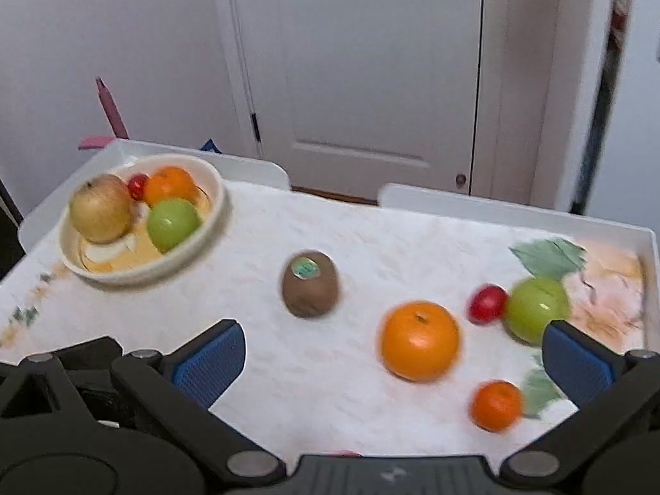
Picture this frame reflected across its horizontal center line. On which side of the green fruit @ column 536, row 302, right or left, does the kiwi land?
left

If the robot was trying to centre the green fruit @ column 536, row 302, did its aim overshoot to the left?
yes

Which object has less sideways clearance from the picture's left border, the small red fruit @ column 486, row 305 or the kiwi?
the kiwi

